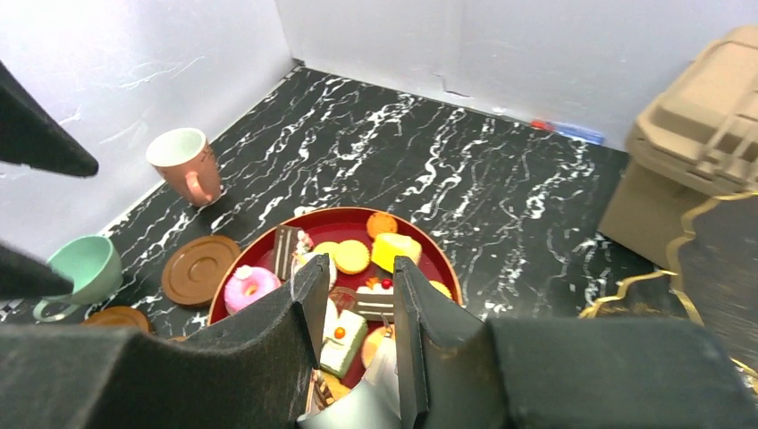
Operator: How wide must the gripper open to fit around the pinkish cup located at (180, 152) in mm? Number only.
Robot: 80
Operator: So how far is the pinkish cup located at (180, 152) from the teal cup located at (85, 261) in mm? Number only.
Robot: 195
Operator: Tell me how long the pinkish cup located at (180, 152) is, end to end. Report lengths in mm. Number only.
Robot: 118
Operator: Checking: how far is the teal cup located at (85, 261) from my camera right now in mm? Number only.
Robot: 515
